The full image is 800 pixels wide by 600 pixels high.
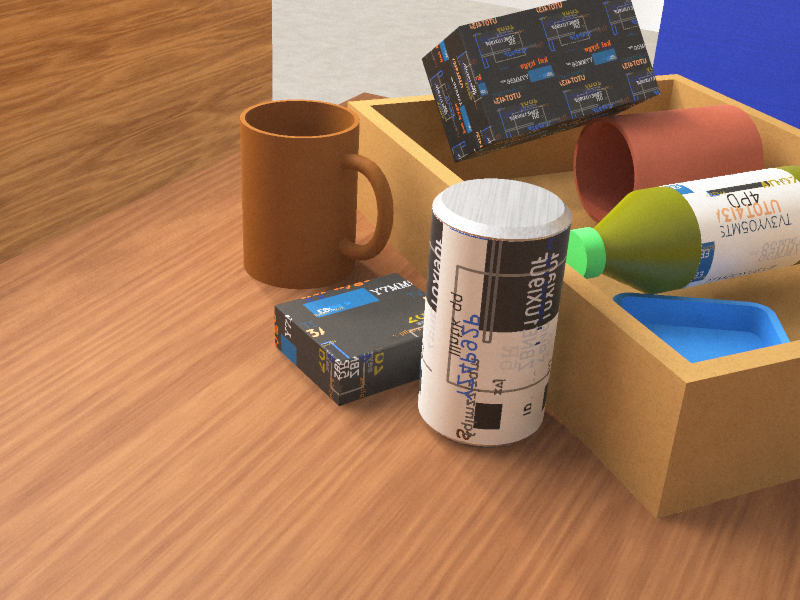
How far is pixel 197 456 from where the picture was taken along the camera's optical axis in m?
0.496

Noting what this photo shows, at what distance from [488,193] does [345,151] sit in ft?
0.521

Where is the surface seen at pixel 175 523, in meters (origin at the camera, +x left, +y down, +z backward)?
(0.100, 0.099, -0.453)

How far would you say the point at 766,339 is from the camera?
60.3 centimetres

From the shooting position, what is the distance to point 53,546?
0.437 m

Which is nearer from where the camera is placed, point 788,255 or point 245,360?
point 245,360

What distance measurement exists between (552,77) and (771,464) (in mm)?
303

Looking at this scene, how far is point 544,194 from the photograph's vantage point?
492 mm

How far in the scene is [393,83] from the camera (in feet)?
13.315

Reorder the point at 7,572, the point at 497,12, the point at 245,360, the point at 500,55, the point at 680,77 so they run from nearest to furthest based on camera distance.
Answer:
1. the point at 7,572
2. the point at 245,360
3. the point at 500,55
4. the point at 680,77
5. the point at 497,12

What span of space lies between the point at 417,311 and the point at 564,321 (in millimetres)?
93

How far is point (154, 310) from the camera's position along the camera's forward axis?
0.619 metres

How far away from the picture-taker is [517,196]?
0.488 meters

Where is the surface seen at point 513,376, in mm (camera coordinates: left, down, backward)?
(-55, 37, -491)

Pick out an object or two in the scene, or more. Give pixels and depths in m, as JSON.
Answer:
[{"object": "mug", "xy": [306, 194], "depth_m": 0.622}]

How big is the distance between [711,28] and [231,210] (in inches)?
79.57

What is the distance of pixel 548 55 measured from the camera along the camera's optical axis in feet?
2.219

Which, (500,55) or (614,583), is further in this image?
(500,55)
